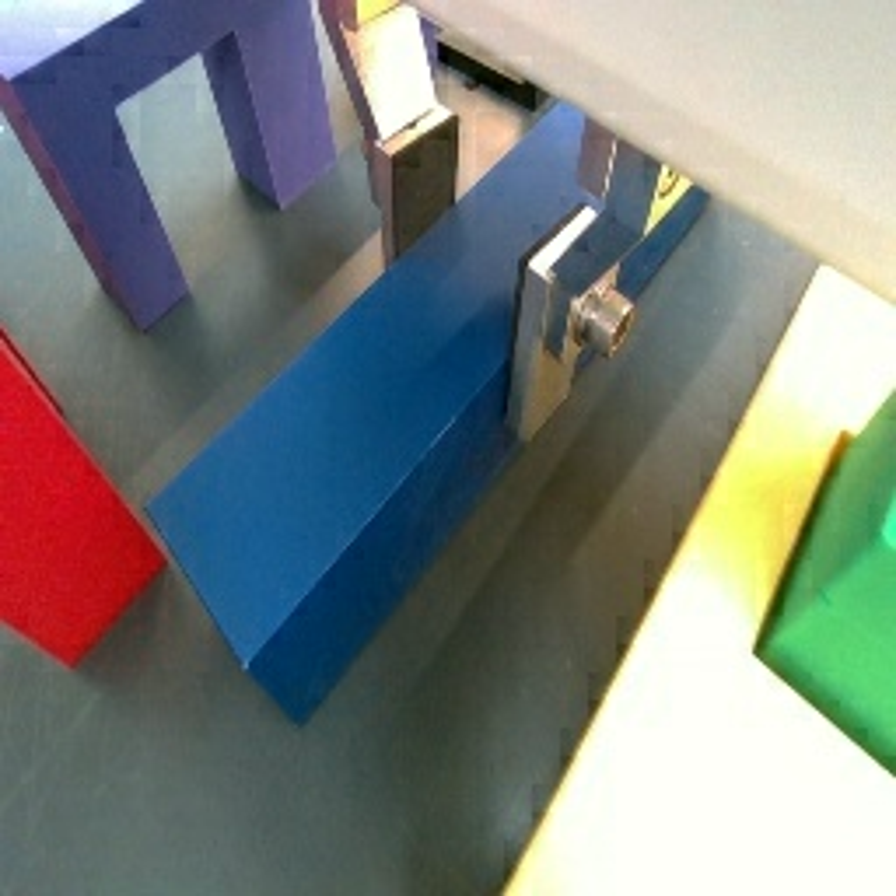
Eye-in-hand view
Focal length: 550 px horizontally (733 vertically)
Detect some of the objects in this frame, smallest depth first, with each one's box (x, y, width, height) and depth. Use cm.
1. green block: [760, 392, 136, 382]; 6.7 cm
2. red block: [0, 332, 164, 333]; 12.5 cm
3. purple arch block: [0, 0, 336, 329]; 13.3 cm

